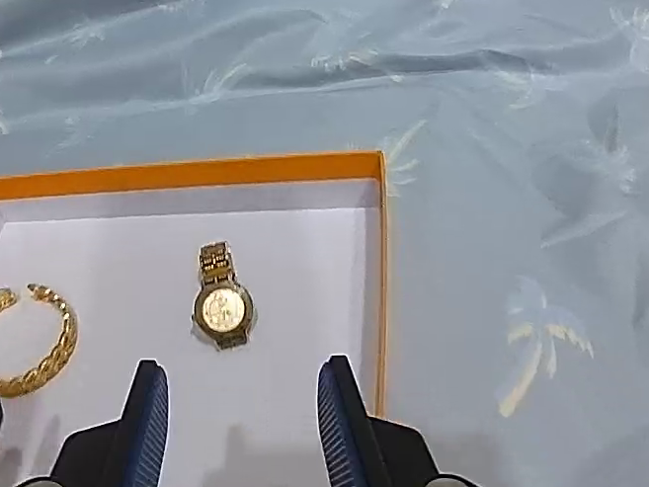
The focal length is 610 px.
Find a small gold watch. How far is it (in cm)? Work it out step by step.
Location: (225, 312)
Edge pixels: (220, 349), (230, 251)
Size in pixels = √((230 - 220)² + (349 - 251)²) = 99 px
Actual size ≈ 4.1 cm
Distance = focal length · actual size / size in pixels = 610 · 4.1 / 99 = 25.3 cm
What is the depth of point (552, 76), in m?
0.298
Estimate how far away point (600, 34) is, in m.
0.292
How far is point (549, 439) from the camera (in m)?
0.177
